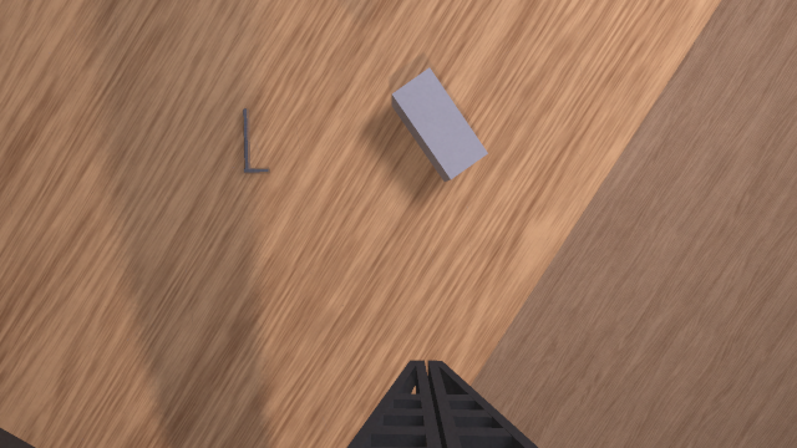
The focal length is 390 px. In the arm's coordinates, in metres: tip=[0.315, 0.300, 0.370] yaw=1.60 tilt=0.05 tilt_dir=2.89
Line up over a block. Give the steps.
Block: at (437, 125)
Where the gripper would land: (397, 243)
Error right in the image ≈ 0.037 m
Error up in the image ≈ 0.129 m
Image right, in the arm's axes = (cos(yaw), sin(yaw)) = (cos(1.60), sin(1.60)) = (-0.029, 1.000)
Image up, in the arm's axes = (-sin(yaw), cos(yaw)) = (-1.000, -0.029)
Move = error right * image right + error up * image up = 0.037 * (-0.029, 1.000) + 0.129 * (-1.000, -0.029) = (-0.130, 0.033) m
Goal = tip + move = (0.315, 0.300) + (-0.130, 0.033) = (0.185, 0.333) m
Distance to move = sqrt((-0.130)^2 + 0.033^2) = 0.134 m
Lined up before the move (within 0.02 m)? 0.134 >= 0.02, so no
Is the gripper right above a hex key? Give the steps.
Hex key: at (248, 148)
Where the gripper would land: (397, 243)
Error right in the image ≈ -0.172 m
Error up in the image ≈ 0.104 m
Image right, in the arm's axes = (cos(yaw), sin(yaw)) = (cos(1.60), sin(1.60)) = (-0.029, 1.000)
Image up, in the arm's axes = (-sin(yaw), cos(yaw)) = (-1.000, -0.029)
Move = error right * image right + error up * image up = -0.172 * (-0.029, 1.000) + 0.104 * (-1.000, -0.029) = (-0.099, -0.175) m
Goal = tip + move = (0.315, 0.300) + (-0.099, -0.175) = (0.216, 0.125) m
Distance to move = sqrt((-0.099)^2 + (-0.175)^2) = 0.201 m
Lined up (within 0.02 m)? 0.201 >= 0.02, so no
